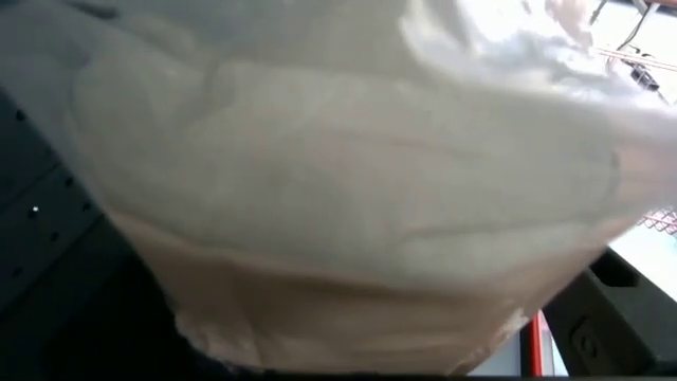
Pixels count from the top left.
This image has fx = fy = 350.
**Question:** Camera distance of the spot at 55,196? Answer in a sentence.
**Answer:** I'd say 8.4in.

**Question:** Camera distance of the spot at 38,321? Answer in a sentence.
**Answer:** I'd say 8.0in.

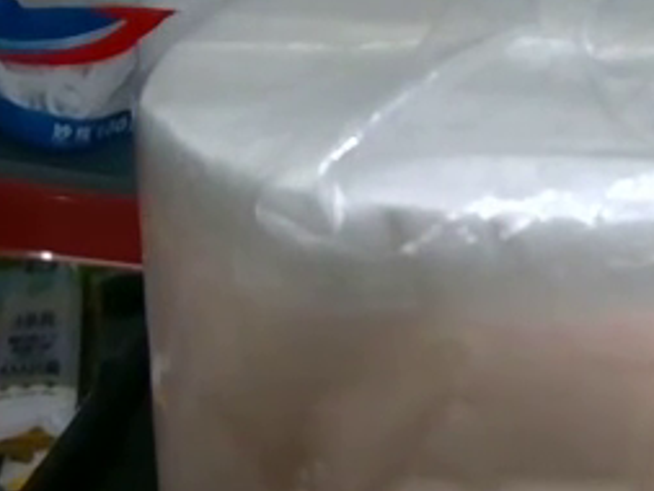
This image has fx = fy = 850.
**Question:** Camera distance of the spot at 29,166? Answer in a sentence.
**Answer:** I'd say 17.3in.

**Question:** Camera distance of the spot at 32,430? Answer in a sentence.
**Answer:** I'd say 28.5in.

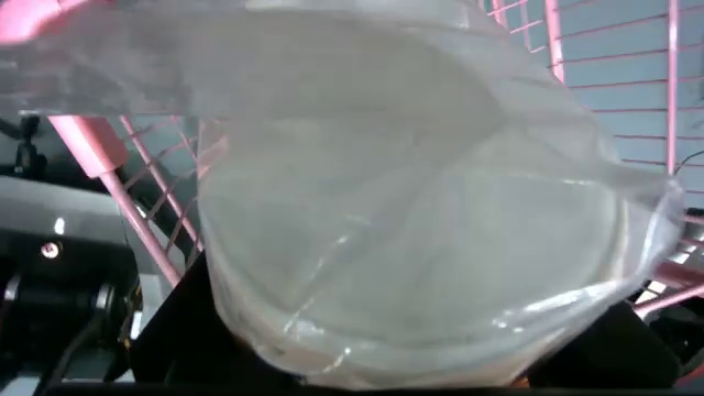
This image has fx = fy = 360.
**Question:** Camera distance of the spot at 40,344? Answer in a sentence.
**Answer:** I'd say 28.3in.

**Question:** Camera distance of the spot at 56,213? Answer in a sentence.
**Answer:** I'd say 24.4in.

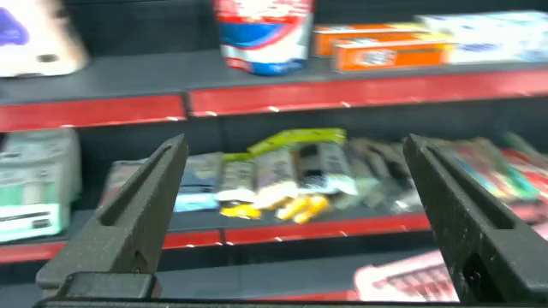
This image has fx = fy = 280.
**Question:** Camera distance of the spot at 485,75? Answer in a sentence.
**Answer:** I'd say 17.4in.

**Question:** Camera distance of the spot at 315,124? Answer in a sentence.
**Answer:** I'd say 34.2in.

